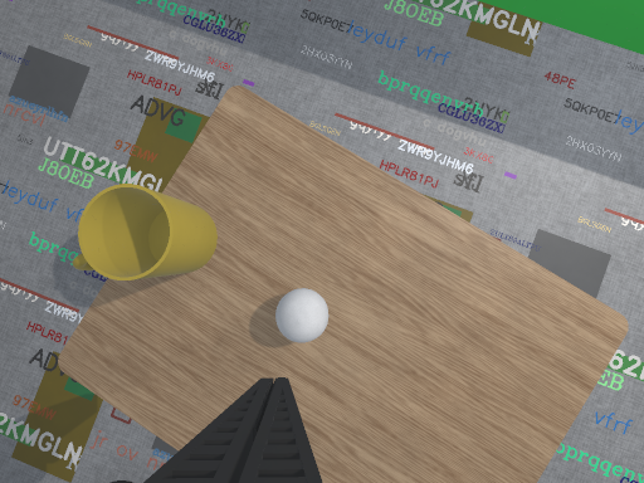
### how far away is the ball at column 302, row 315 from the camera in this shot
(in mm) Number only.
310

### Estimate how far the mug at column 141, row 234 lies from the ball at column 302, row 315 in the physical scene. (in mm) Number only.
209

### Let me check the distance from the spot at pixel column 89, row 248 to the spot at pixel column 618, row 427. (in mm) Number only.
574

### Which has more distance from the camera: the spot at pixel column 89, row 248 or the spot at pixel column 166, row 413?
spot at pixel column 166, row 413

### At what distance from the camera does the mug at column 141, row 234 appear? (in mm) Number only.
358

### Please tell me the depth of the spot at pixel column 13, row 120 as seen from the camera. (in mm) Number only.
389

### Depth reading at the spot at pixel column 67, row 347? (in mm) Number only.
374

